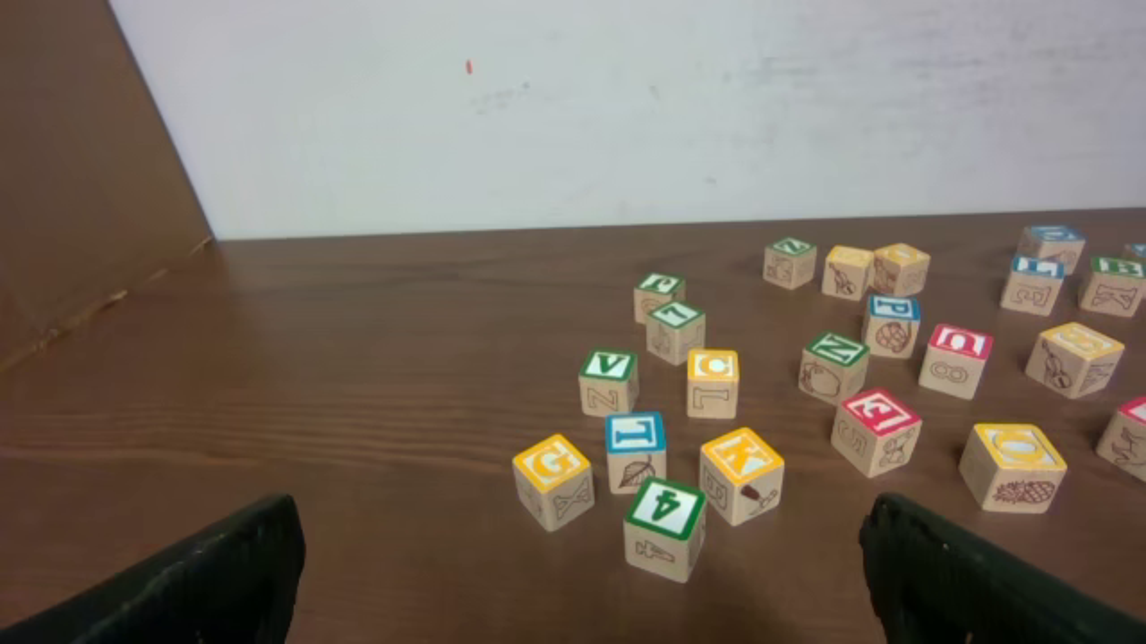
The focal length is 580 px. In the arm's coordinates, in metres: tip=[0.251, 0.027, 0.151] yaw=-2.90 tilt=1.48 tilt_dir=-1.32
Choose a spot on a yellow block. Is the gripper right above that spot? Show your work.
Yellow block: at (742, 455)
Where the gripper would land: below the picture
Offset right in the picture ≈ 0.072 m
Offset up in the picture ≈ 0.146 m
Picture right, in the arm's axes = (cos(yaw), sin(yaw)) = (cos(-2.90), sin(-2.90)) = (-0.971, -0.239)
Picture up, in the arm's axes = (-sin(yaw), cos(yaw)) = (0.239, -0.971)
Move = offset right × picture right + offset up × picture up = 0.072 × (-0.971, -0.239) + 0.146 × (0.239, -0.971) = (-0.035, -0.159) m
Goal = tip + move = (0.251, 0.027) + (-0.035, -0.159) = (0.216, -0.132) m
Length of the move = √((-0.035)² + (-0.159)²) = 0.163 m
Lined up (within 0.02 m)? 0.163 ≥ 0.02, so no
